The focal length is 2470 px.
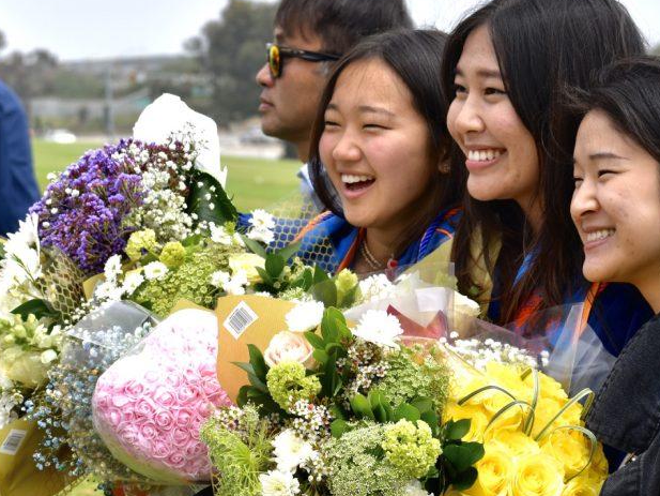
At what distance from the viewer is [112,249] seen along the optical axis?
5058 mm

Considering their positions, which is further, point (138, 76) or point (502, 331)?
point (138, 76)

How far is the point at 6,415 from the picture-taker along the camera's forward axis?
474 cm

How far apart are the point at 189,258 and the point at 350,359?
1023 mm

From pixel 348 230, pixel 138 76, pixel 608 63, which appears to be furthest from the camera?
pixel 138 76

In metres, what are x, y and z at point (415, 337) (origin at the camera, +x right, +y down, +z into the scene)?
(0.14, 0.15, 4.10)

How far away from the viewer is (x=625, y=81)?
165 inches

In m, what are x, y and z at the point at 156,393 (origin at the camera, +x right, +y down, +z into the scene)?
(-0.29, 0.25, 4.18)

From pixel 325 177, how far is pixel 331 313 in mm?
2096

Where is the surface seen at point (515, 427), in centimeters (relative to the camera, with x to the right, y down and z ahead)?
(30, 29, 393)

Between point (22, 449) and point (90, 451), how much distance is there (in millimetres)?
276

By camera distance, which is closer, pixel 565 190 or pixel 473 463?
pixel 473 463

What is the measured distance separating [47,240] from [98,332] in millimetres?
661

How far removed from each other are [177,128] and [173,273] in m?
0.75

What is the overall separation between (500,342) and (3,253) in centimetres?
143

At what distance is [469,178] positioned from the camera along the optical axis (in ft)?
16.5

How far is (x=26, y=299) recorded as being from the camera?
4927mm

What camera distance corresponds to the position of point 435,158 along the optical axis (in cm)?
554

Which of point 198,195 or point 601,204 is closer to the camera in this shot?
point 601,204

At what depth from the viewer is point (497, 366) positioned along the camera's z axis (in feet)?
13.3

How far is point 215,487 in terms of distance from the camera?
4049 millimetres

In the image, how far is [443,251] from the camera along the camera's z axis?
471 centimetres

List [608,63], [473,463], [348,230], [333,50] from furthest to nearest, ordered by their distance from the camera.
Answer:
[333,50] > [348,230] > [608,63] > [473,463]
